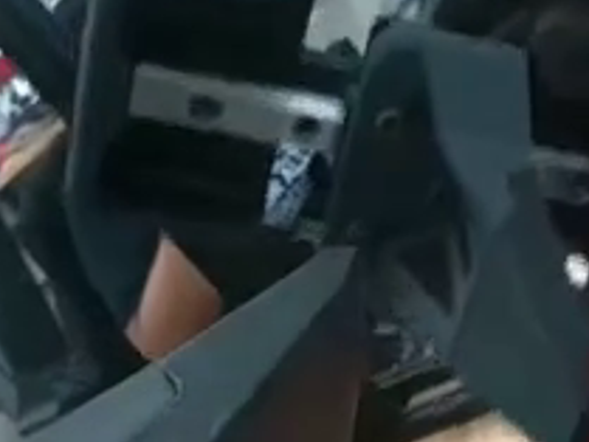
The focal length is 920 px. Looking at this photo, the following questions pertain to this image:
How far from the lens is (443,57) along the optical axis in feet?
0.537

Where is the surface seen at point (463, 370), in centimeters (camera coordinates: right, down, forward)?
(2.8, 2.4, 15.0)

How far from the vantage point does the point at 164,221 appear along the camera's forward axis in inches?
7.75

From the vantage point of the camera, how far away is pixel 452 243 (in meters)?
0.167

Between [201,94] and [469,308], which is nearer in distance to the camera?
[469,308]

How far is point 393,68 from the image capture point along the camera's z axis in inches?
6.52

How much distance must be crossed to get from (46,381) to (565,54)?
2.350ft

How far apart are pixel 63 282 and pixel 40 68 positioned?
11.86 inches

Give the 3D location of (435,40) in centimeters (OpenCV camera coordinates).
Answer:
(2.6, -3.3, 16.4)

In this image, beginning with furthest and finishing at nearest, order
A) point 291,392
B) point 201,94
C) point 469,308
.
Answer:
point 201,94, point 469,308, point 291,392

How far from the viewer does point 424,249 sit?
177mm

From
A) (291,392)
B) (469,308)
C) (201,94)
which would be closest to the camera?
(291,392)

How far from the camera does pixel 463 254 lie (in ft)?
0.523

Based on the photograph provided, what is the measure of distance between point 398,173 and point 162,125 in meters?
0.051

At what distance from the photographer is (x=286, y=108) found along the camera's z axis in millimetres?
186

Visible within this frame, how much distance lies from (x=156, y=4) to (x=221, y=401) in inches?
4.63

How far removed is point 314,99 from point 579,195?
0.060 metres

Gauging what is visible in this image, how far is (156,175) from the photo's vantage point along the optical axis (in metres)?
0.201

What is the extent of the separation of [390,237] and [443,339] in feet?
0.093

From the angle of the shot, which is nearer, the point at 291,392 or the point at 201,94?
the point at 291,392

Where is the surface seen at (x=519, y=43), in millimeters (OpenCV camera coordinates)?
(47, -37, 187)

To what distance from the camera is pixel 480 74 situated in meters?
0.164
